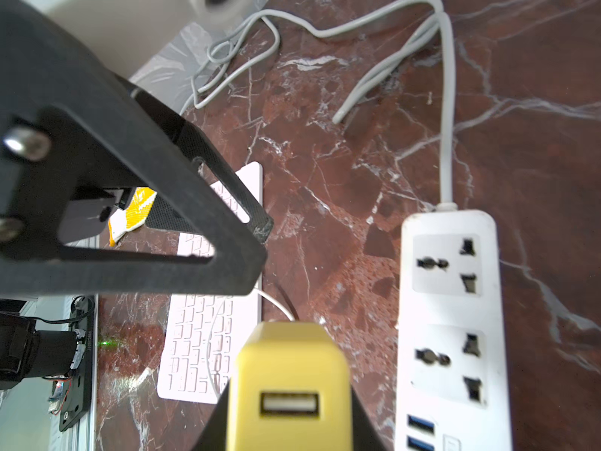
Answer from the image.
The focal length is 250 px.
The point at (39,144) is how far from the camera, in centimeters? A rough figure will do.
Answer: 6cm
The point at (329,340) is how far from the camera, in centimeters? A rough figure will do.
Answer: 6cm
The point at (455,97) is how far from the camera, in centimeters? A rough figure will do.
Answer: 22cm
